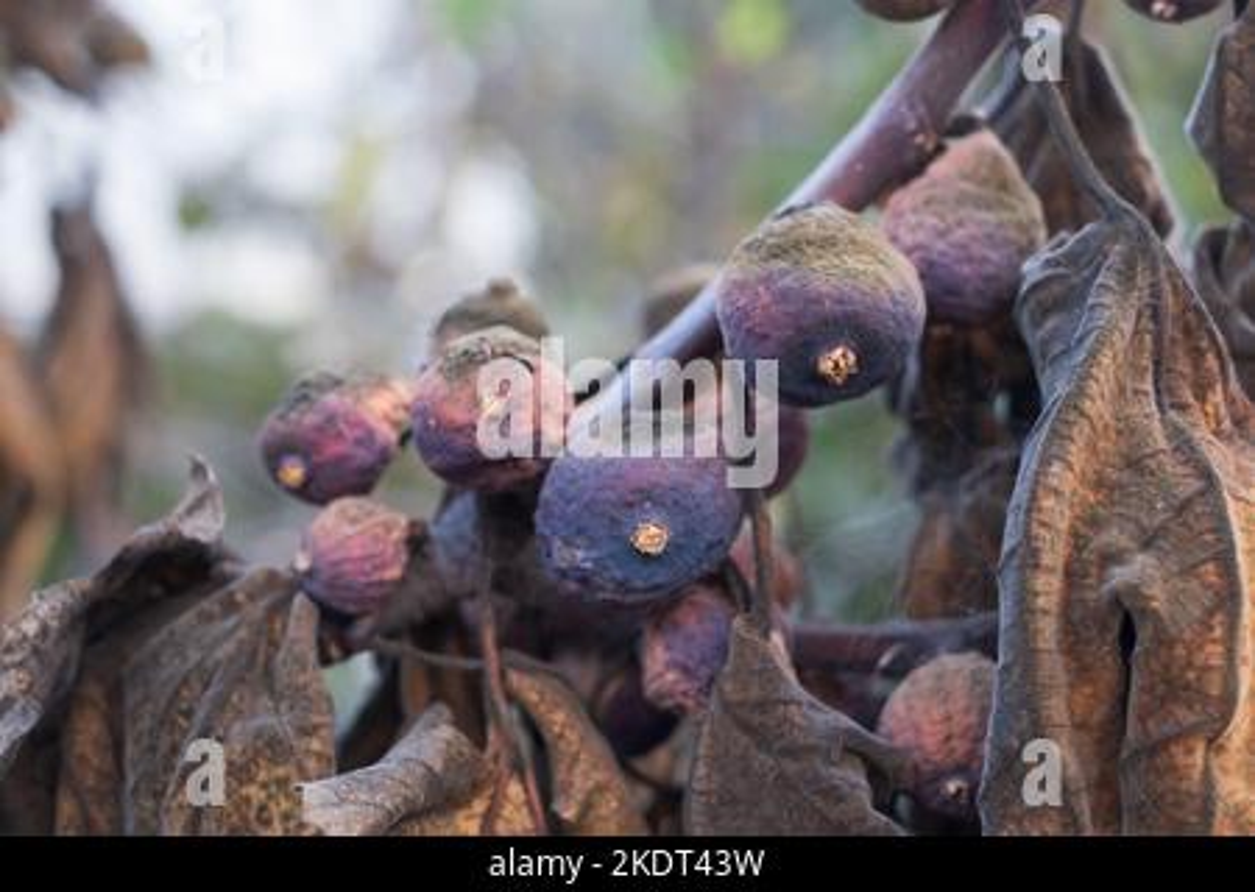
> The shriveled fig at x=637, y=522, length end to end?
approx. 3.5 cm
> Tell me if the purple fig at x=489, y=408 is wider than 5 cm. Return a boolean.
false
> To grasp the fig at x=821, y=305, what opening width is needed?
approx. 3.4 cm
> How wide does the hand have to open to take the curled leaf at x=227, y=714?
approx. 5.1 cm
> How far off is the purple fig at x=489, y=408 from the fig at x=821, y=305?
approx. 6.4 cm
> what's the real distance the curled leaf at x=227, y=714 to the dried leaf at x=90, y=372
approx. 27.6 cm
